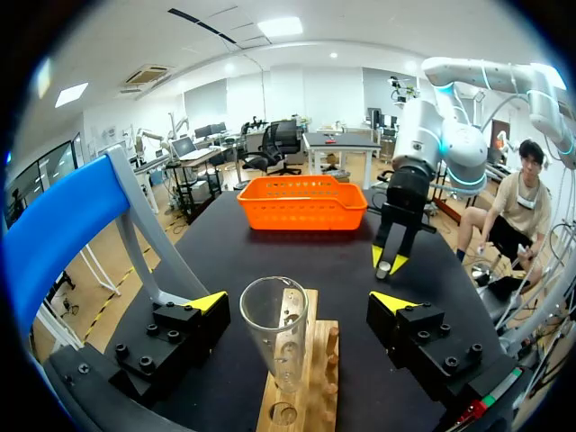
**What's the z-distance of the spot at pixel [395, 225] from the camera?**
About 0.4 m.

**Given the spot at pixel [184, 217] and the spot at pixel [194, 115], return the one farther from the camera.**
The spot at pixel [194, 115].

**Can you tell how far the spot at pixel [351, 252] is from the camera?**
About 0.4 m.

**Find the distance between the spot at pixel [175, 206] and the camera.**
About 2.4 m.

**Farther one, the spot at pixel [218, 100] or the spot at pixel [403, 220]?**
The spot at pixel [218, 100].

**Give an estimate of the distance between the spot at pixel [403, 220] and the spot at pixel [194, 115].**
About 6.4 m.

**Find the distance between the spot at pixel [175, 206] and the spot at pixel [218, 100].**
About 3.9 m.

